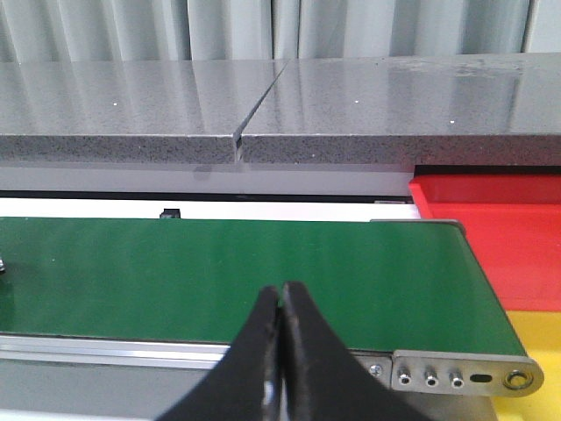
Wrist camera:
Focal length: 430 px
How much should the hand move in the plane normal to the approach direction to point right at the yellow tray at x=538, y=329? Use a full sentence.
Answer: The sideways and vertical offset from the gripper's axis to the yellow tray at x=538, y=329 is 19.4 centimeters right and 13.7 centimeters down.
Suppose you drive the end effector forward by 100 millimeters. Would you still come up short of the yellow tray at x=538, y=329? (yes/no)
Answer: yes
